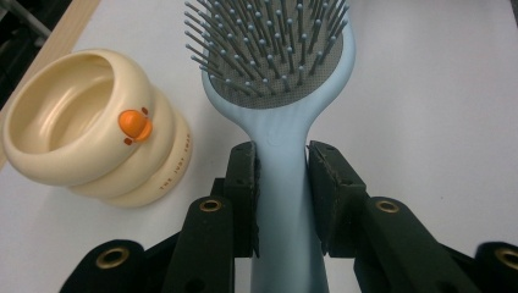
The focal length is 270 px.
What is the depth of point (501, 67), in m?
0.221
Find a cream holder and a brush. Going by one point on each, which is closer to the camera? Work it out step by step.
Cream holder: pixel (98, 141), depth ≈ 15.4 cm
Brush: pixel (263, 97), depth ≈ 9.8 cm
Depths: 9.8 < 15.4
Closer: brush
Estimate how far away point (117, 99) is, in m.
0.160
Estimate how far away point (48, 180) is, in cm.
15.8
